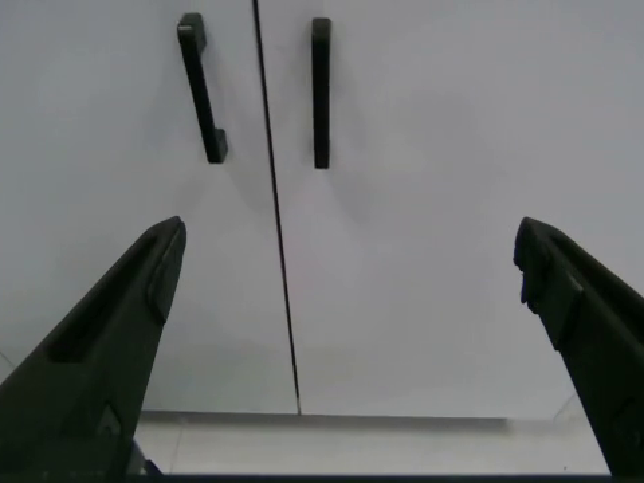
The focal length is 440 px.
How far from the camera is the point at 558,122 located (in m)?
0.316

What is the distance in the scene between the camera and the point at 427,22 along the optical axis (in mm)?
271

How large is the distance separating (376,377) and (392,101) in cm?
39.0

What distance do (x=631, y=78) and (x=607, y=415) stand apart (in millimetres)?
296

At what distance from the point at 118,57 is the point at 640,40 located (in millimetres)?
341

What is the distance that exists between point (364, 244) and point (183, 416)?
19.80 inches

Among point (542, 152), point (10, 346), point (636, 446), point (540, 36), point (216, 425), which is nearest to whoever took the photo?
point (636, 446)

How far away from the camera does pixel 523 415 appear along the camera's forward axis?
25.40 inches

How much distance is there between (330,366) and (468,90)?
0.387 m

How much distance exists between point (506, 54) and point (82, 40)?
27.9 cm

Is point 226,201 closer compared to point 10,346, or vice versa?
point 226,201

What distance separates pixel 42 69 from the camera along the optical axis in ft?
0.983

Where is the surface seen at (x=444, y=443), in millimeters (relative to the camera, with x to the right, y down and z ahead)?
(192, 315, 676)

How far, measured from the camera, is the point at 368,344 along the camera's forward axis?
526 millimetres

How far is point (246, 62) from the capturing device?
294 mm

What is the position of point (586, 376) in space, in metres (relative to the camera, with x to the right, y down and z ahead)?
(0.056, 0.029, 0.092)

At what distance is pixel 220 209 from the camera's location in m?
0.387

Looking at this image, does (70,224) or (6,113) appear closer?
(6,113)

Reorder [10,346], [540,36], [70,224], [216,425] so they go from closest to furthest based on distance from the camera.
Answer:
[540,36], [70,224], [10,346], [216,425]

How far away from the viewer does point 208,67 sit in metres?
0.297

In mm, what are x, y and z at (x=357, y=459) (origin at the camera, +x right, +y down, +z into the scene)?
(55, 337, 671)

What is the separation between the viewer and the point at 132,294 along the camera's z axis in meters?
0.092

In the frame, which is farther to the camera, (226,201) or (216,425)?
(216,425)
